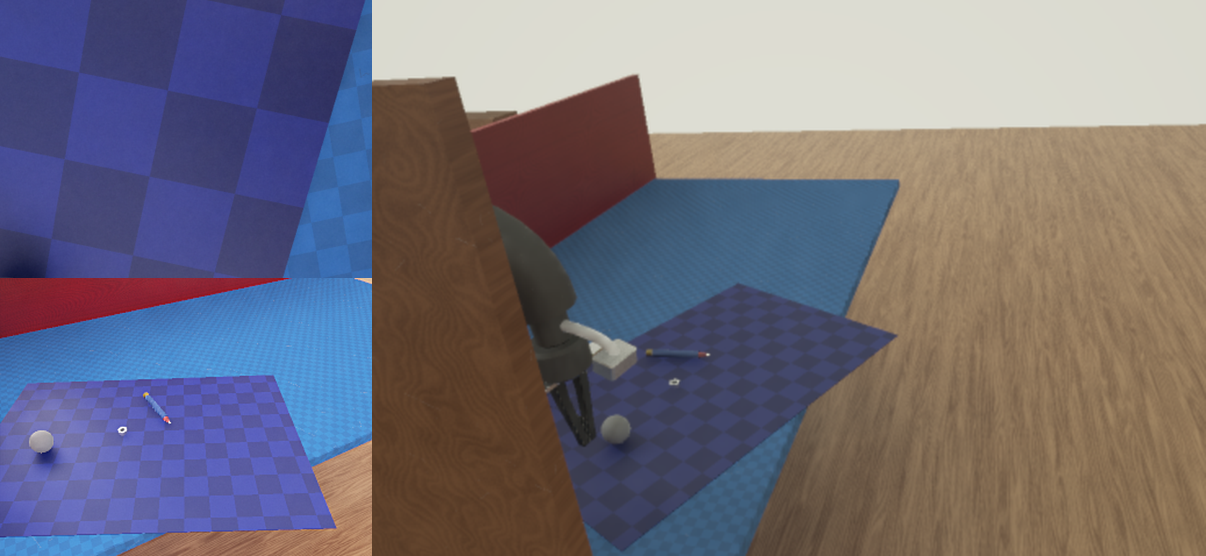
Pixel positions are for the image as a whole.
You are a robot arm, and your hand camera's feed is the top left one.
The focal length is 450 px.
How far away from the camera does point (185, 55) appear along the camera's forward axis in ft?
0.659

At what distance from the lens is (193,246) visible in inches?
8.43

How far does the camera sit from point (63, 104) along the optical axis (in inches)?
7.89

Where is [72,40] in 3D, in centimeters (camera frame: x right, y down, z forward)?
(-5.0, -4.4, 19.7)

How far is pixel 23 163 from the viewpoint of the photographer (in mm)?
203

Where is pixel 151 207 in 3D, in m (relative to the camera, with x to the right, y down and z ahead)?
(-0.016, 0.033, 0.210)

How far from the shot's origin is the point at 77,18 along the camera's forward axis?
0.195 meters

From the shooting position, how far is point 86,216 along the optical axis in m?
0.209

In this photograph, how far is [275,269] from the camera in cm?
21.8

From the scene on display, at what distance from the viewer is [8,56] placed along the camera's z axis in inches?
7.71

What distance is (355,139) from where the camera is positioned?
0.213 metres
